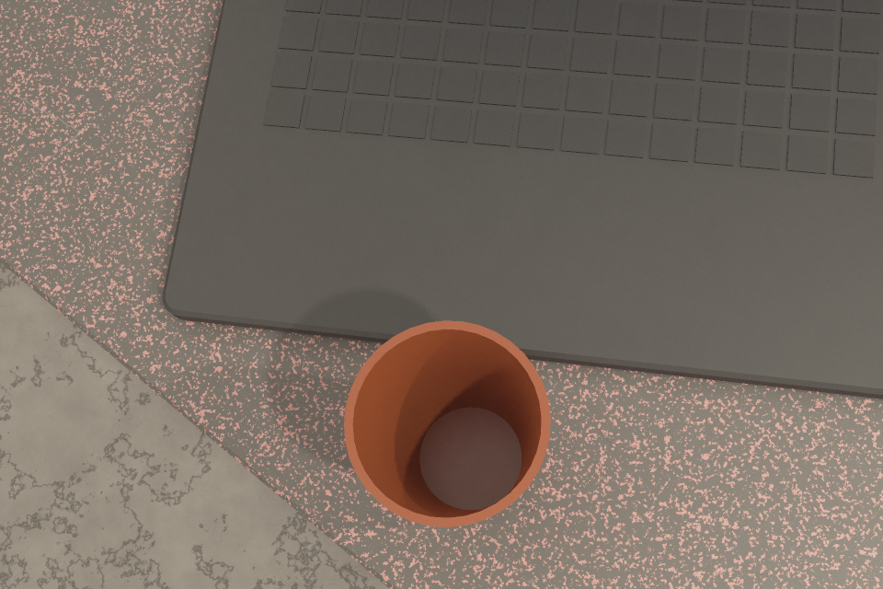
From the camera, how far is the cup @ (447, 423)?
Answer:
47.6 centimeters.
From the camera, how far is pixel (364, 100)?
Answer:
50.9 centimeters.
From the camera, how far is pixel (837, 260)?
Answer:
46.8 centimeters.
